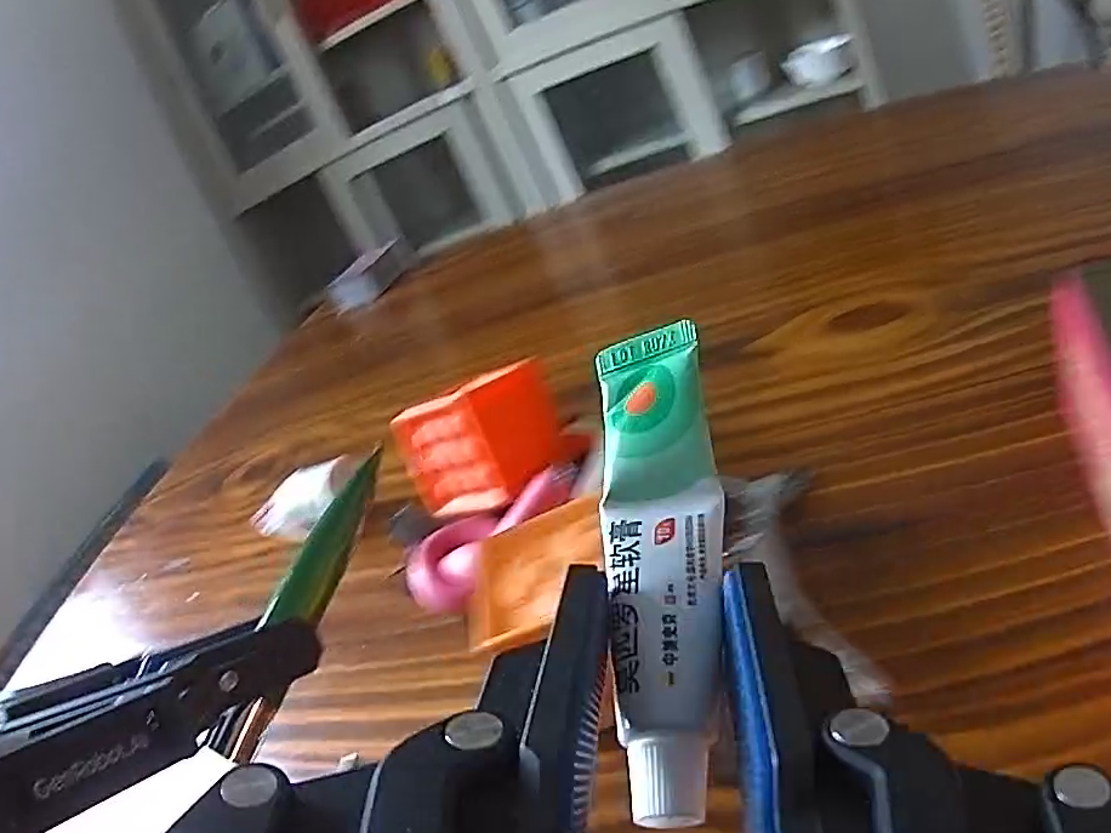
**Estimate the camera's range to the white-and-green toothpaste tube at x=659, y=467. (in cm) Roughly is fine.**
14

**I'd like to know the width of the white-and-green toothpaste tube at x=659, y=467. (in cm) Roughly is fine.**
2

